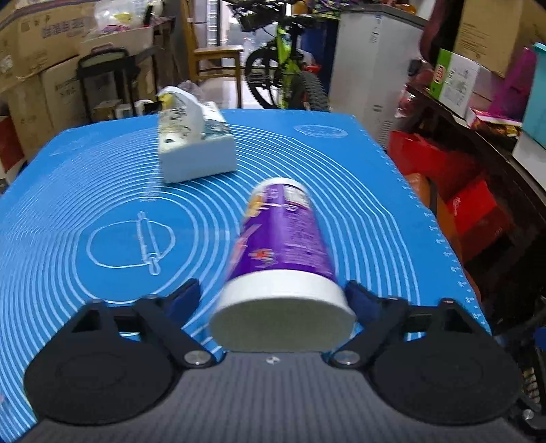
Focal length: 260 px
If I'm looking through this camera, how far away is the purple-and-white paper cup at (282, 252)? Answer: 5.0 in
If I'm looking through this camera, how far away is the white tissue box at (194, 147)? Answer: 10.3 in
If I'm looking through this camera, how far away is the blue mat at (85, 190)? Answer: 10.7 in
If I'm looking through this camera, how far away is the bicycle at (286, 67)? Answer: 32.8 in
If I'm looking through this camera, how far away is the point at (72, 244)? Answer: 8.2 in
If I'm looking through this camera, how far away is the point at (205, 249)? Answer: 8.7 in
